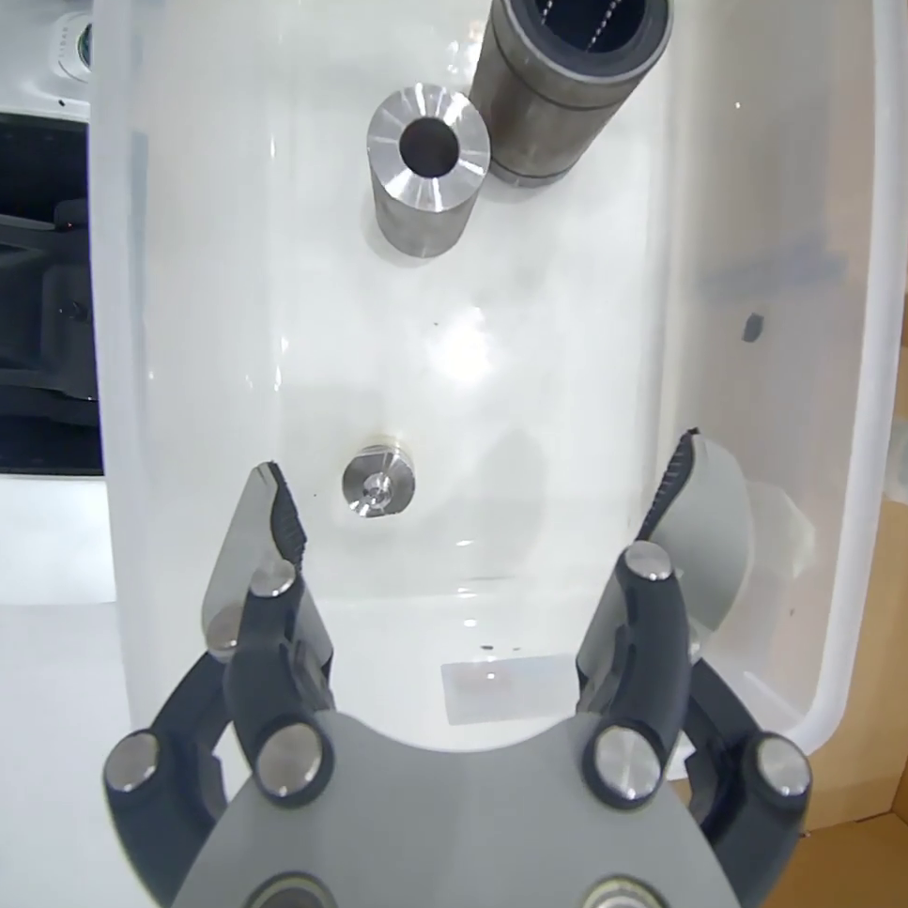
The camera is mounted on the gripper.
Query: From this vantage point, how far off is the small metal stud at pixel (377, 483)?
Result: 15.8cm
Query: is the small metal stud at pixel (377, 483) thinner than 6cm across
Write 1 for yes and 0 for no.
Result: 1
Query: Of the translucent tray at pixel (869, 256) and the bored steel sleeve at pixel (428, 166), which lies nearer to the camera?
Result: the translucent tray
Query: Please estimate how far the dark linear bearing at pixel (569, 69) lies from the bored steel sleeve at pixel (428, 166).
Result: 4.9cm
